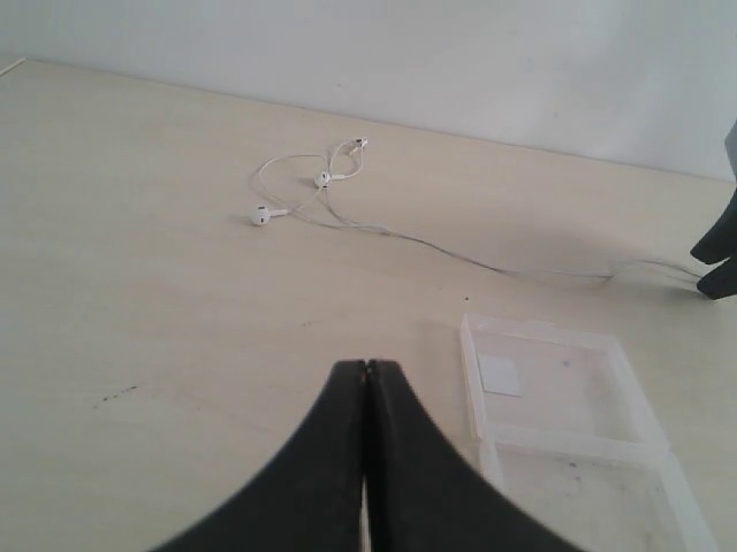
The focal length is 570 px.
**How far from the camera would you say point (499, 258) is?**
0.508 metres

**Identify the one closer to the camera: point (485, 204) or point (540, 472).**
Point (540, 472)

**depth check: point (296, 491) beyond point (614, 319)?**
No

